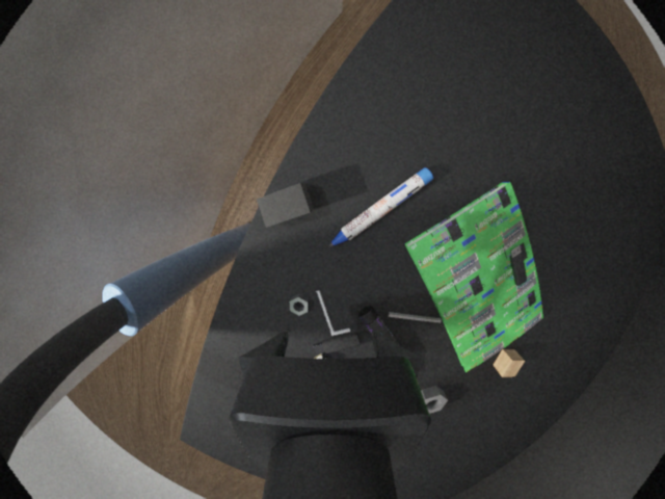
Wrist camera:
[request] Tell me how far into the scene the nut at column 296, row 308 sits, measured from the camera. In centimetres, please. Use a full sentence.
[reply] Looking through the camera, the nut at column 296, row 308 is about 26 cm away.
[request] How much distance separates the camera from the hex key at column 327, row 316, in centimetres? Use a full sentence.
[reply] The hex key at column 327, row 316 is at a depth of 26 cm.
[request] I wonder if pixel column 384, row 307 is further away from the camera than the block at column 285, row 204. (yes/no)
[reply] yes
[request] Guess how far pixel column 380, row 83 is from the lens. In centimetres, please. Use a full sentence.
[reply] The depth of pixel column 380, row 83 is 20 cm.
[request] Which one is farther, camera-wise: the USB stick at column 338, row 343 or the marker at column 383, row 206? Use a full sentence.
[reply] Out of the USB stick at column 338, row 343 and the marker at column 383, row 206, the one further from the camera is the USB stick.
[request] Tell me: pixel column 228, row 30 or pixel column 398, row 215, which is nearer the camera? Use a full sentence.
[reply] In the comparison between pixel column 228, row 30 and pixel column 398, row 215, the closer to the camera is pixel column 398, row 215.
